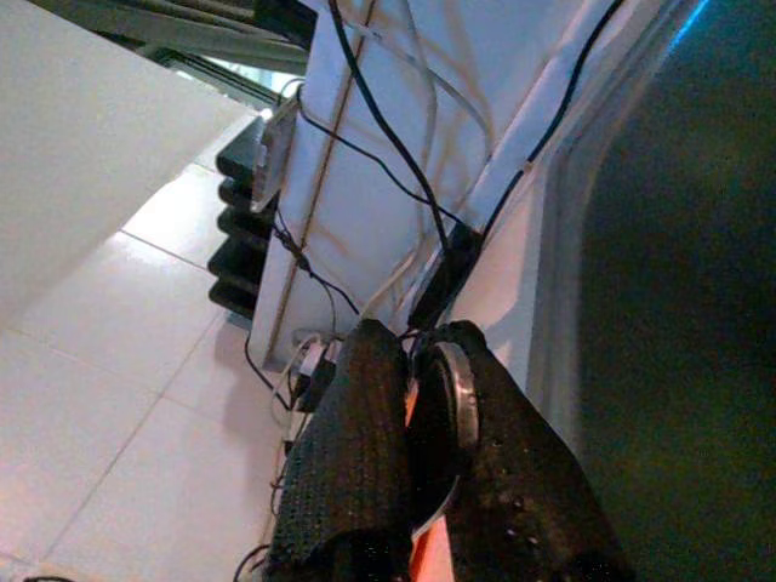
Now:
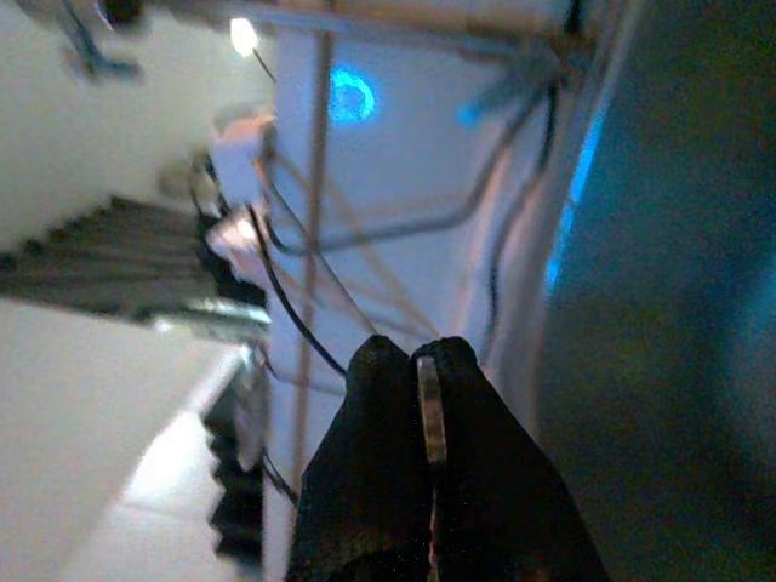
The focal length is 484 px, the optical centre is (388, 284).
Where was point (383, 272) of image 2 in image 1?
[459, 16]
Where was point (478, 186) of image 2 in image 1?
out of view
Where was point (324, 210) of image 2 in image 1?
out of view
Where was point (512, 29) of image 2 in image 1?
out of view
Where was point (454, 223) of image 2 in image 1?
out of view
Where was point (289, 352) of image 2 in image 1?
[326, 92]
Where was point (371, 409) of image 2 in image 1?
on the gripper
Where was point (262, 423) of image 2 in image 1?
[280, 169]
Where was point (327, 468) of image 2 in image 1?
on the gripper
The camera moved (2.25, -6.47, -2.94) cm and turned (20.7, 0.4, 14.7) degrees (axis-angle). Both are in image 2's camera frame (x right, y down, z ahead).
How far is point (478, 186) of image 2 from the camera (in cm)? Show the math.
In image 1: out of view, so can't triangulate
Depth by eye ~ 43.0 cm
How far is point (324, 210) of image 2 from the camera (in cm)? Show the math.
In image 1: out of view, so can't triangulate
Depth by eye ~ 45.2 cm
